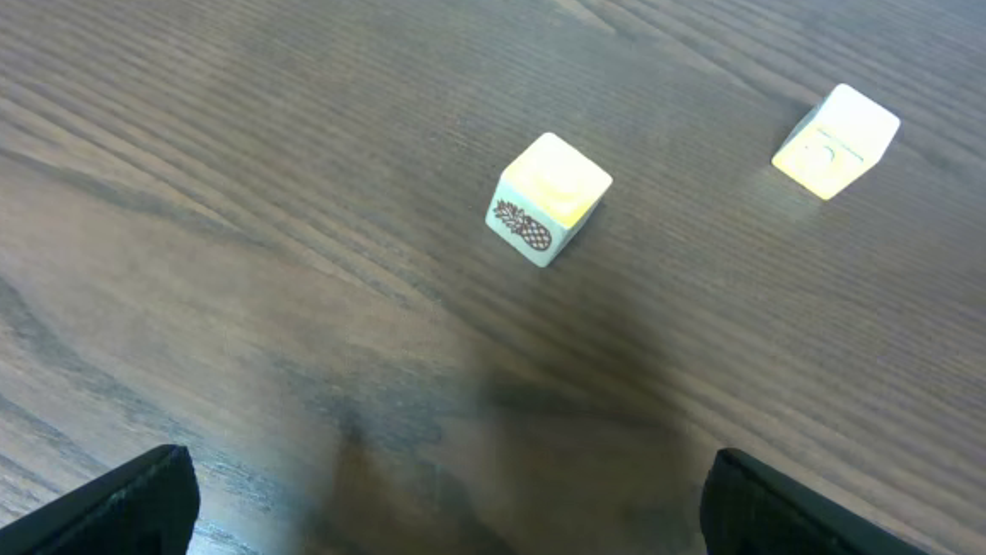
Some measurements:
Horizontal side of the fingertips where the beige cube seen at (836, 140) appears: right
Taking the yellow cube seen at (549, 200) as reference, the beige cube seen at (836, 140) appears on the right side in the photo.
